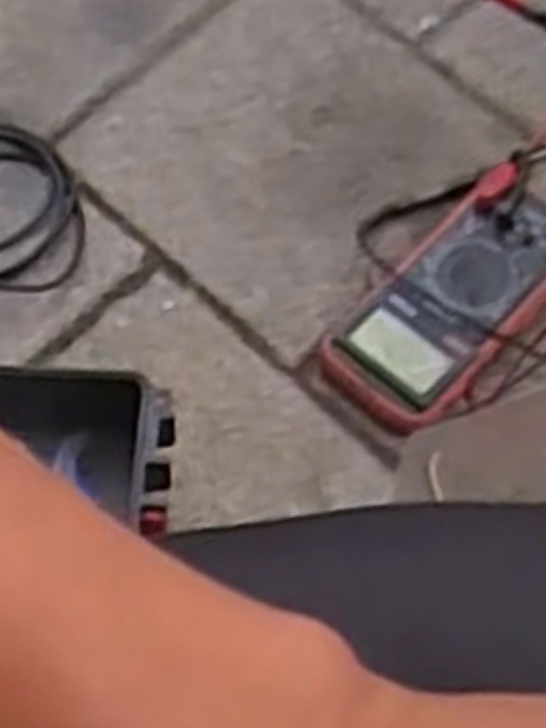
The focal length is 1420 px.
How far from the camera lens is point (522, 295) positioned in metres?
0.928

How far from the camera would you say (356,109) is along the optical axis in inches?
40.62

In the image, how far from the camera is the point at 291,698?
0.292 m

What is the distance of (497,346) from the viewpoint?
3.012ft

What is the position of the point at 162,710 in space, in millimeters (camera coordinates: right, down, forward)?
(-22, 70, 281)

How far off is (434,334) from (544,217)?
0.110 metres

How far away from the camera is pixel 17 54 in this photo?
3.395ft

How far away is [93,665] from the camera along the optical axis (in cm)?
28.0

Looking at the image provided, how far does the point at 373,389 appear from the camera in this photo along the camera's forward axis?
2.977 feet

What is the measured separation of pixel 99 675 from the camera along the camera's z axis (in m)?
0.280

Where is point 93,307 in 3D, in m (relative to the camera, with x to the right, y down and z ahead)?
(-0.120, -0.037, 0.947)

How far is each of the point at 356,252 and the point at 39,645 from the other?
2.347ft

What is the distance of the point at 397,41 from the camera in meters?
1.053

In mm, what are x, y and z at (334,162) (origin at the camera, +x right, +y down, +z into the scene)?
(41, -138, 1011)

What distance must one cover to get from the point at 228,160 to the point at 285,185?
4.4cm

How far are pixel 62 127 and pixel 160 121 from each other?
6.9 cm
